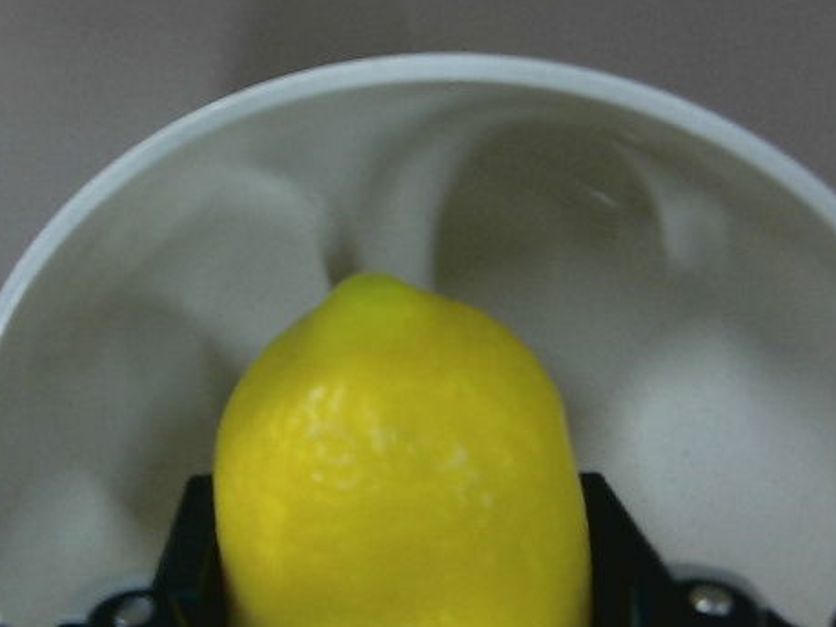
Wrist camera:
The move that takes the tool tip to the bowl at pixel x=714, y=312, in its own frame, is 68mm right, 34mm up and 21mm forward.
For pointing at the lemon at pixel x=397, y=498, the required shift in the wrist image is up.
